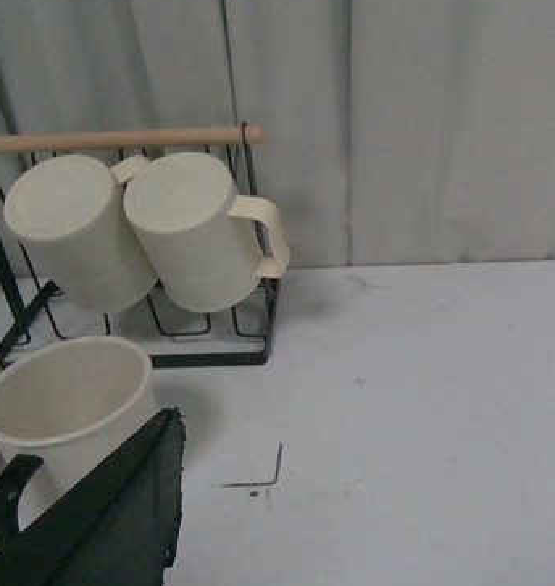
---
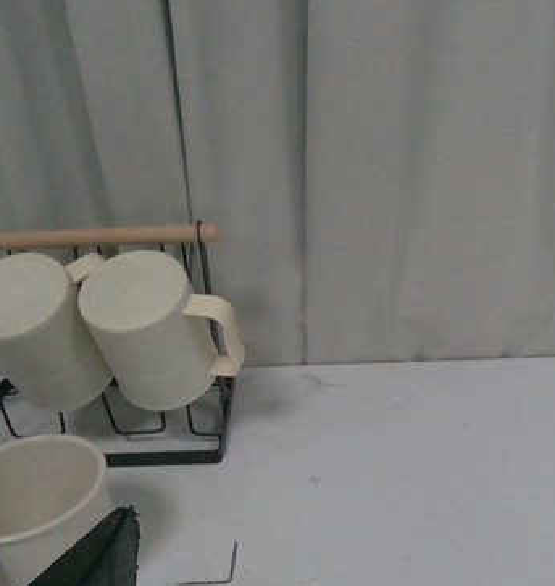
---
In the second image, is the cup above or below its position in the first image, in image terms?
Below.
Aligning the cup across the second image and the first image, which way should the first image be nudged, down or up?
Down.
